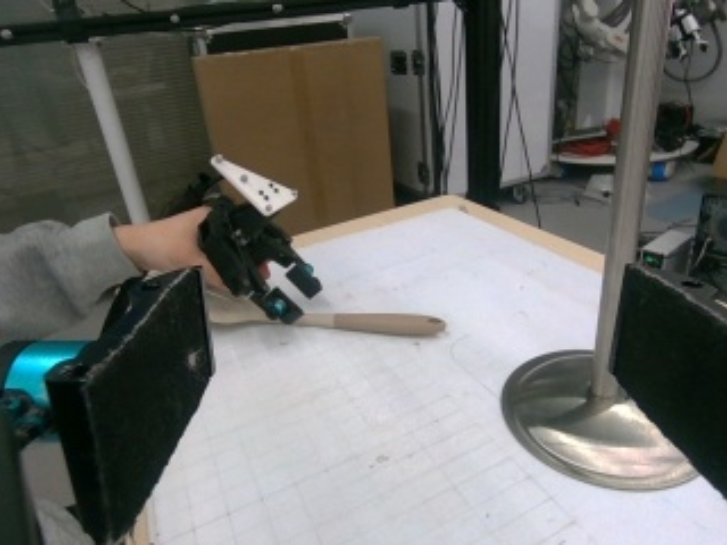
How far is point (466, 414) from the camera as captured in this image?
15.37 inches

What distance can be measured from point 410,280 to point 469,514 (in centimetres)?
32.3

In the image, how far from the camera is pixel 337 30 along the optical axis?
2.21 meters

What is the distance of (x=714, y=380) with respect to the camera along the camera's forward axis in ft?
0.24

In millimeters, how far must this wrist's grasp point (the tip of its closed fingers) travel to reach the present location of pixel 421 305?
439

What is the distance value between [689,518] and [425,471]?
0.16 metres

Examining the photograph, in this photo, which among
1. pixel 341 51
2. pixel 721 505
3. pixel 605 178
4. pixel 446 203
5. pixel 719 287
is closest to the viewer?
pixel 721 505

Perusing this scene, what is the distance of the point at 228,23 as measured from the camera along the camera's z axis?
1.23 m

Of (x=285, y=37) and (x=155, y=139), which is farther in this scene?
(x=155, y=139)

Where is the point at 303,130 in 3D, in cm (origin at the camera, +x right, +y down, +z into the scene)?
(-25.3, -59.6, 206.8)

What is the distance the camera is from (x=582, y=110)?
3.39 meters

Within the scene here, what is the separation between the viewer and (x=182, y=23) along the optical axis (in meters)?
1.16

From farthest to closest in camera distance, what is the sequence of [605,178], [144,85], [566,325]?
[605,178], [144,85], [566,325]

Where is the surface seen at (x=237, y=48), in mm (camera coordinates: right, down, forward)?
(-524, -929, 2036)

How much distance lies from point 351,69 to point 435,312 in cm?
179.7

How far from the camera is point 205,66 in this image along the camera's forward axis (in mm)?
1830

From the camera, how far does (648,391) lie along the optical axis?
0.293 feet

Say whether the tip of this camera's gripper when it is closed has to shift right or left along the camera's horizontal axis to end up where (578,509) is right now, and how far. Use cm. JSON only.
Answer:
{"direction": "right", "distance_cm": 12.6}

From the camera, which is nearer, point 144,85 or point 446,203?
point 446,203

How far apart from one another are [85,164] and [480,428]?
3061 millimetres

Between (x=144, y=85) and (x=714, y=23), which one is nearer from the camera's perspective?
(x=144, y=85)

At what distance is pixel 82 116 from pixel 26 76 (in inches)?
12.48

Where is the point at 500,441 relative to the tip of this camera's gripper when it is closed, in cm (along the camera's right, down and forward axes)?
(9.3, 11.8, 24.9)

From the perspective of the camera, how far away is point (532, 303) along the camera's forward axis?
525 mm

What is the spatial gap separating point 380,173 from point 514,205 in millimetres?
998

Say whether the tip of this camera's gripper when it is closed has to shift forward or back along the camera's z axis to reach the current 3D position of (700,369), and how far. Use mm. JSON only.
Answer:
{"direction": "back", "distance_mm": 37}

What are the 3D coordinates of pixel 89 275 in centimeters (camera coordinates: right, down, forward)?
(-25.5, 0.3, 45.5)
